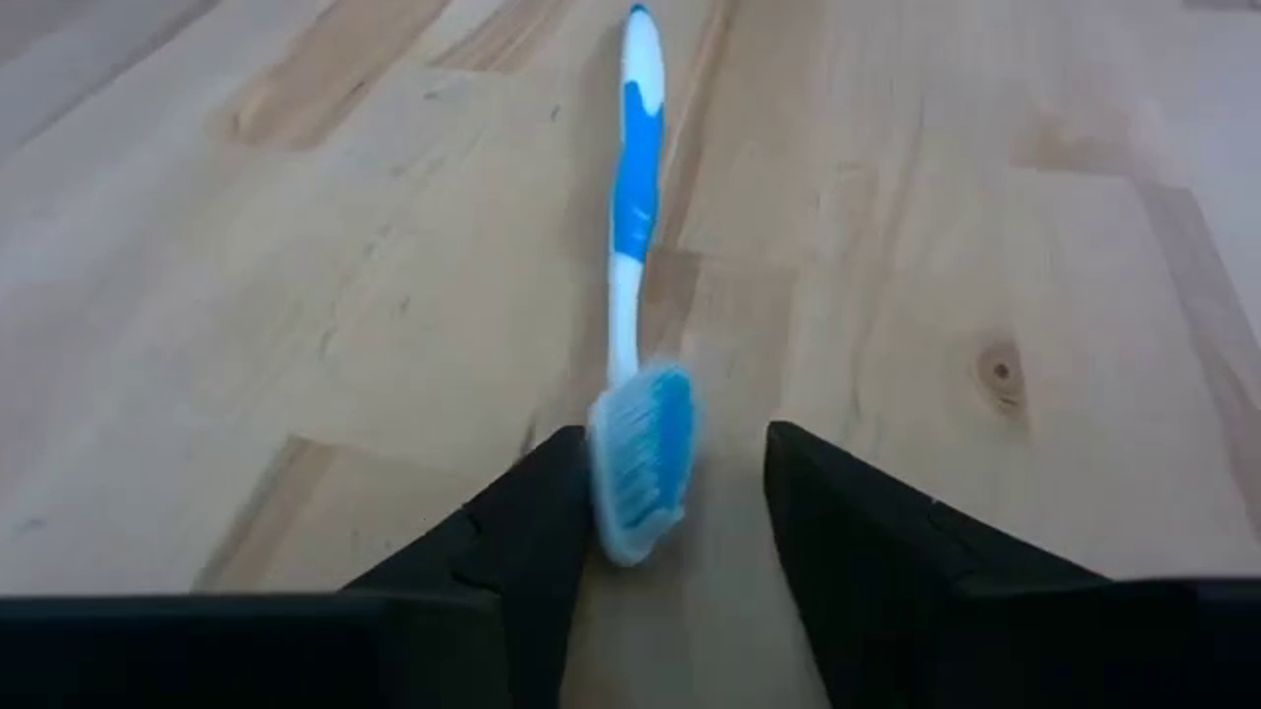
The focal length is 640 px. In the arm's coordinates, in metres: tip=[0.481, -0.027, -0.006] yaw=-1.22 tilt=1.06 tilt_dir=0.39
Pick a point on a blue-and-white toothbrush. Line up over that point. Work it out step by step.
Blue-and-white toothbrush: at (641, 432)
Going straight down, the gripper lands at: (688, 455)
Gap right in the picture ≈ -0.007 m
Gap up in the picture ≈ -0.003 m
Picture right, in the arm's axes = (cos(yaw), sin(yaw)) = (cos(-1.22), sin(-1.22)) = (0.344, -0.939)
Picture up, in the arm's axes = (-sin(yaw), cos(yaw)) = (0.939, 0.344)
Move = gap right × picture right + gap up × picture up = -0.007 × (0.344, -0.939) + (-0.003) × (0.939, 0.344) = (-0.005, 0.006) m
Goal = tip + move = (0.481, -0.027) + (-0.005, 0.006) = (0.476, -0.021) m
Distance to move = √((-0.005)² + 0.006²) = 0.008 m
Lined up before moving (within 0.02 m)? 0.008 < 0.02, so yes
